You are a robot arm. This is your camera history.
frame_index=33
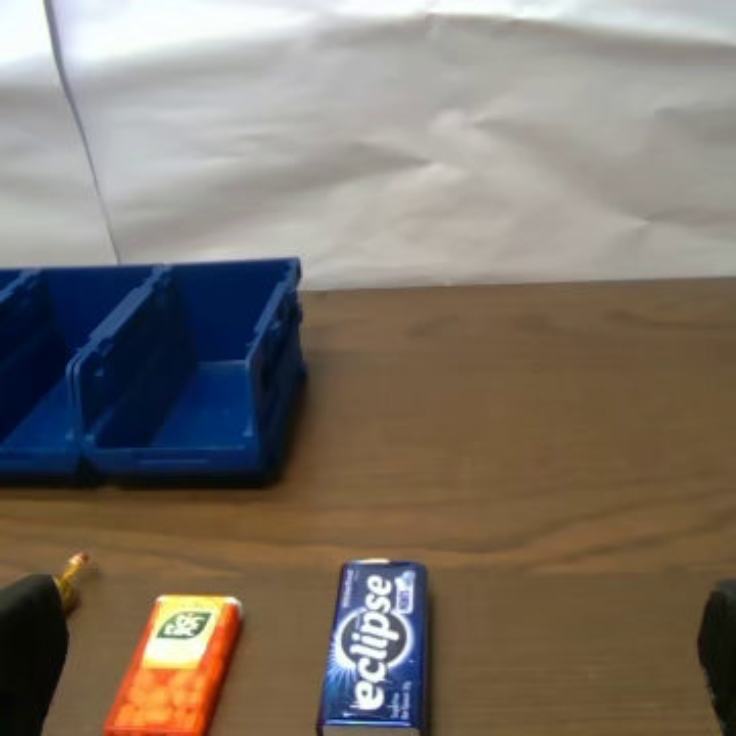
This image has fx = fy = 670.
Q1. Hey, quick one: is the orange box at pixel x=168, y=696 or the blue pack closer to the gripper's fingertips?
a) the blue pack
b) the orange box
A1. a) the blue pack

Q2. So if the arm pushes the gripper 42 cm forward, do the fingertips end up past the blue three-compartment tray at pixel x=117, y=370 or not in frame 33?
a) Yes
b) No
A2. a) Yes

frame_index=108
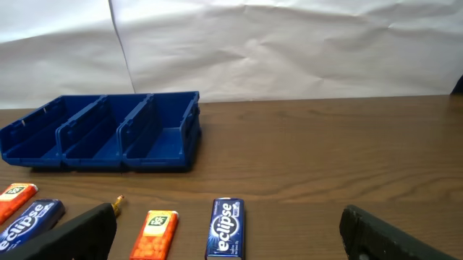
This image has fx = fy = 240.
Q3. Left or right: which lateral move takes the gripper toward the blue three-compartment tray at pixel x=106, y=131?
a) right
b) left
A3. b) left

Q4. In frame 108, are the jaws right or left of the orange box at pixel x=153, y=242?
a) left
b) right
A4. b) right

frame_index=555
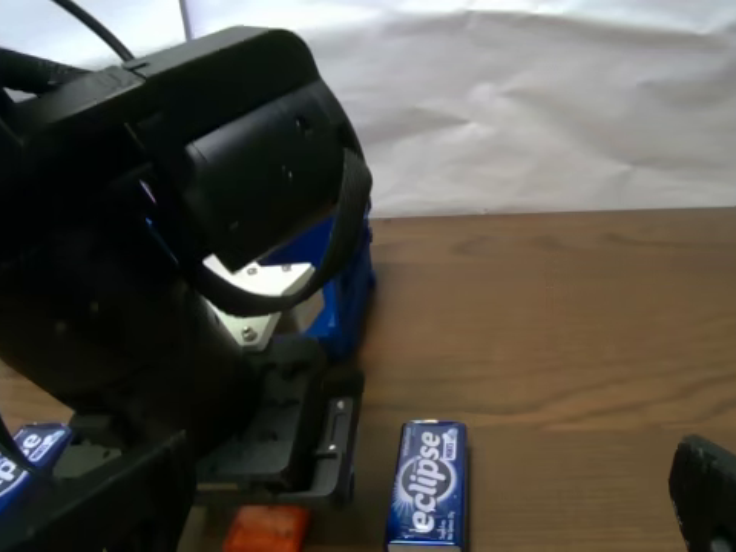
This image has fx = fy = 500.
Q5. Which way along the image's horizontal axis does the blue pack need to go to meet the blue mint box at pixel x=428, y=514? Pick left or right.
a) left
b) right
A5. b) right

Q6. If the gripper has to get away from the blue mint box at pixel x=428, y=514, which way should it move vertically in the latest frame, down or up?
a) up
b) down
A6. a) up

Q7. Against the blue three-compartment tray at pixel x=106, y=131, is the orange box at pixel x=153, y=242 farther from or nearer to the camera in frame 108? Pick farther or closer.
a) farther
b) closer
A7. b) closer

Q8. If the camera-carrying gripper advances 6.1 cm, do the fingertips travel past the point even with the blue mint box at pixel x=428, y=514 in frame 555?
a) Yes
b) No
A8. b) No

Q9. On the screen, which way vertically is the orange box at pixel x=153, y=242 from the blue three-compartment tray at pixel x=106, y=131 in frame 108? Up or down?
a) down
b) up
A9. a) down

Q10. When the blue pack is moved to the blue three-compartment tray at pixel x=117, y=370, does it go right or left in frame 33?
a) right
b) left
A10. b) left

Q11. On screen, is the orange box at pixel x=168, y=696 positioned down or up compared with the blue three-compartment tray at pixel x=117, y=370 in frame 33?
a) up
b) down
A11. b) down

